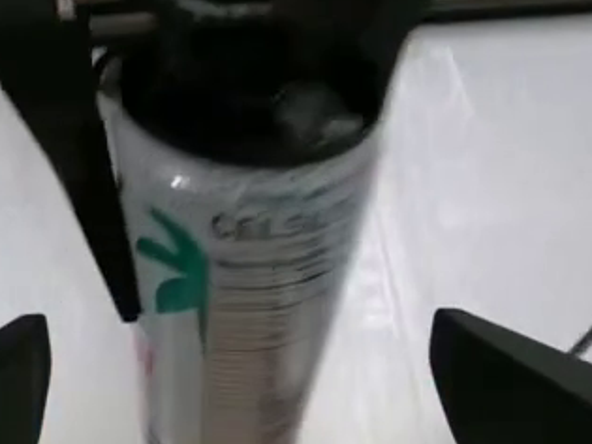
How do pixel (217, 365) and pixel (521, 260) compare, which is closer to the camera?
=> Pixel (217, 365) is the nearer one.
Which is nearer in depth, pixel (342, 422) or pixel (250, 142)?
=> Pixel (250, 142).
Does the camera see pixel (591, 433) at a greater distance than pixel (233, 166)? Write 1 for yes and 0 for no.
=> 0
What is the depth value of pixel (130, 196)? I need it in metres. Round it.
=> Its depth is about 0.13 m.
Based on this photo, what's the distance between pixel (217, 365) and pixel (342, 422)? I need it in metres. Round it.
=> Roughly 0.26 m.
